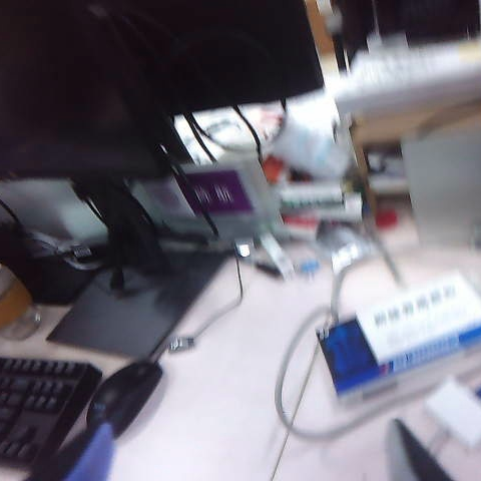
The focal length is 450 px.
my fingertips and the blue-white box at (413, 331): how far apart?
a. 0.29 metres
b. 1.01 metres
c. 0.44 metres
d. 0.67 metres
c
my fingertips and the small white adapter at (461, 411): how far apart?
a. 0.40 metres
b. 0.82 metres
a
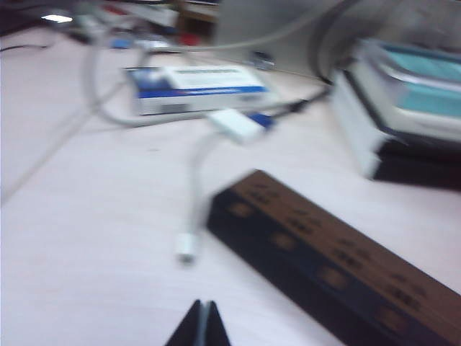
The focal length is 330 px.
my fingertips and the black power strip at (339, 277): how far apart?
a. 0.07 metres
b. 0.03 metres
c. 0.33 metres
d. 0.15 metres
d
